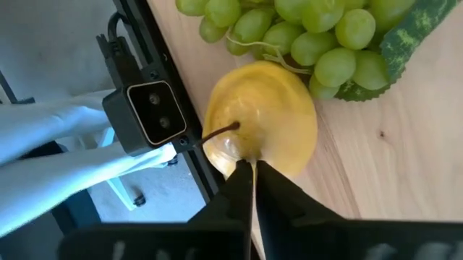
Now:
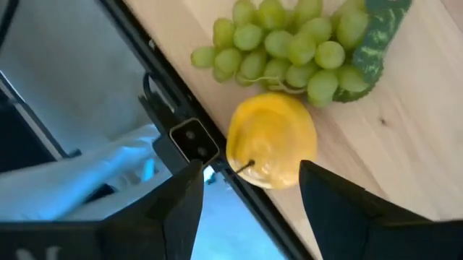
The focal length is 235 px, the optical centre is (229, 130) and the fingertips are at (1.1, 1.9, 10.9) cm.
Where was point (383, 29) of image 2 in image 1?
[430, 12]
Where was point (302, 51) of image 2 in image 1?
[324, 11]
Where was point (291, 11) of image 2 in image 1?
out of view
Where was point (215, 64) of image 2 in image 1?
[206, 11]
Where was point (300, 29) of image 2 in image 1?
out of view
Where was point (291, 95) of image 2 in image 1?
[290, 72]
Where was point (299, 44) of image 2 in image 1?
[324, 1]
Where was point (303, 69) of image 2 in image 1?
[316, 42]
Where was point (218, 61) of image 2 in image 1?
[211, 6]
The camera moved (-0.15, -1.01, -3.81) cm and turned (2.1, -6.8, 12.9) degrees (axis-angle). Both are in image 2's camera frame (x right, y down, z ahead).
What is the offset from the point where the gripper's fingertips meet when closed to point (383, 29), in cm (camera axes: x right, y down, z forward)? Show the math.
Match in image 1: (430, 12)
Lens distortion: small
Corrected for the turn = (430, 12) rotated by (-2.1, 6.8, -12.9) degrees = (443, -38)
Parallax in y = -38 − 29 = -67 px
Pixels from centre = -38 − 130 = -168 px
Depth = (focal length × move down − pixels from centre × move ahead) ÷ parallax = (235 × (-1.01) − (-168) × (-3.81)) ÷ (-67) = (-237.35 − 640.08) ÷ (-67) = -877.43 ÷ (-67) = 13.1 cm
Right of the camera = (x − centre x) × depth ÷ focal length = (383 − 229) × 13.1 ÷ 235 = 8.6 cm
Down from the camera = (y − centre y) × depth ÷ focal length = (29 − 130) × 13.1 ÷ 235 = -5.6 cm
From the fingertips = (right, down, depth) − fingertips = (8.6, -5.6, 13.1) − (1.1, 1.9, 10.9) = (7.5, -7.5, 2.2) cm
If I closed now, would that point be between the fingertips? no
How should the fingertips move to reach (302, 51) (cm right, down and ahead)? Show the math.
Match in image 1: (324, 11)
Lens distortion: small
Corrected for the turn = (324, 11) rotated by (-2.1, 6.8, -12.9) degrees = (326, -6)
Parallax in y = -6 − 51 = -57 px
Pixels from centre = -6 − 130 = -136 px
Depth = (focal length × move down − pixels from centre × move ahead) ÷ parallax = (235 × (-1.01) − (-136) × (-3.81)) ÷ (-57) = (-237.35 − 518.16) ÷ (-57) = -755.51 ÷ (-57) = 13.3 cm
Right of the camera = (x − centre x) × depth ÷ focal length = (302 − 229) × 13.3 ÷ 235 = 4.1 cm
Down from the camera = (y − centre y) × depth ÷ focal length = (51 − 130) × 13.3 ÷ 235 = -4.5 cm
From the fingertips = (right, down, depth) − fingertips = (4.1, -4.5, 13.3) − (1.1, 1.9, 10.9) = (3.0, -6.4, 2.4) cm
If I closed now, would that point be between the fingertips? no
